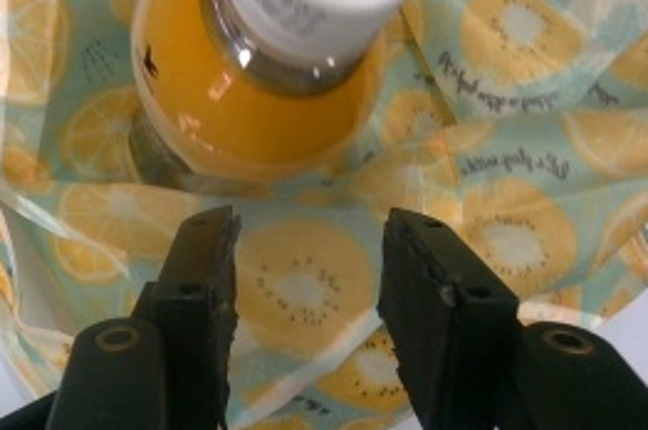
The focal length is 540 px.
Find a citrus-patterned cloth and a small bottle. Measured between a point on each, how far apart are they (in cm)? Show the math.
Citrus-patterned cloth: at (552, 112), depth ≈ 19.8 cm
Small bottle: at (265, 6), depth ≈ 9.4 cm
Gap across the image ≈ 10.8 cm
Depth gap = 19.8 - 9.4 = 10.4 cm
Total distance = √(gap across the image² + depth gap²) = √(10.8² + 10.4²) = 15.0 cm
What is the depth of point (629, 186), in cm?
18.8
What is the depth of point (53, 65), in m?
0.177
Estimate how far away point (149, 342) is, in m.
0.070
